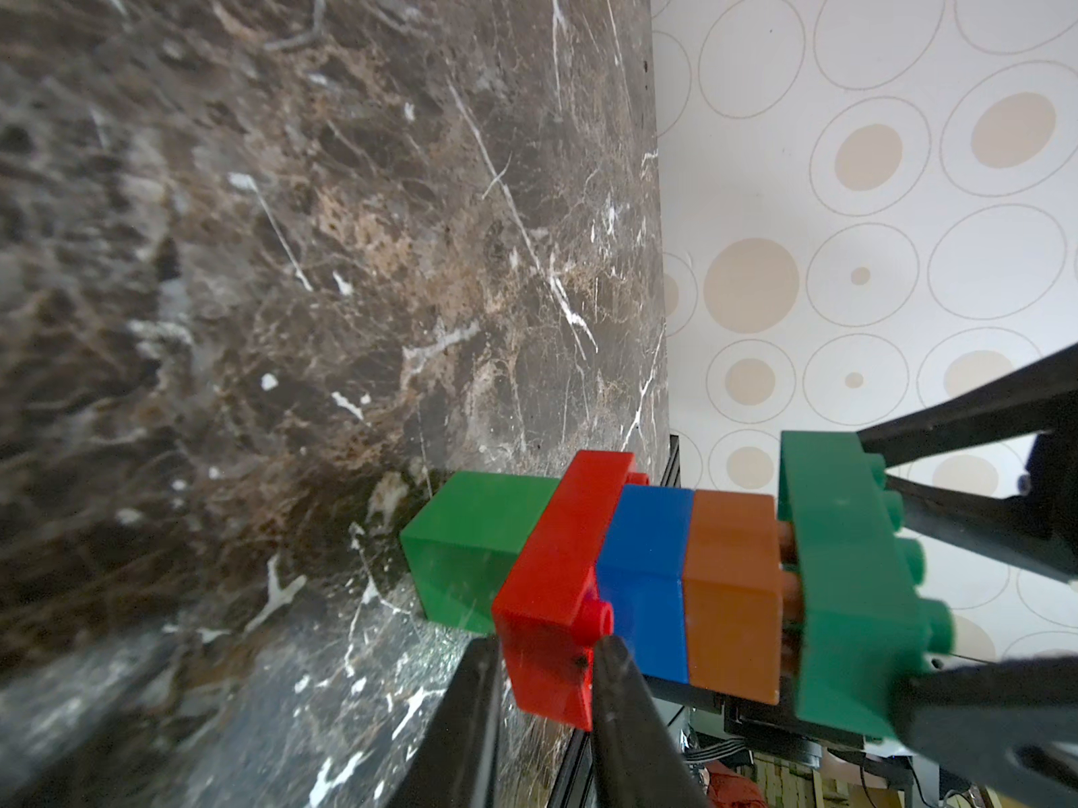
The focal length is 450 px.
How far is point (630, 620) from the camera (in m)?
0.10
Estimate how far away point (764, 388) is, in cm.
58.1
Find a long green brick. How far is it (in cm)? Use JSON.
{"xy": [874, 629], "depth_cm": 8.2}
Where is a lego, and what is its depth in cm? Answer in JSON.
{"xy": [465, 536], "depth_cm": 12.3}
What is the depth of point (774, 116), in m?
0.49
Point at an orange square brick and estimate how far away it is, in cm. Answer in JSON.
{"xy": [734, 584], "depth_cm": 9.3}
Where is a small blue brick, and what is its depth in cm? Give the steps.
Position in the image: (640, 559)
Edges: (598, 582), (682, 585)
Size in pixels = sqrt((682 - 598)^2 + (585 - 582)^2) = 84 px
Physical size: about 1.8 cm
Distance from the camera = focal length * physical size / size in pixels = 450 * 1.8 / 84 = 9.6 cm
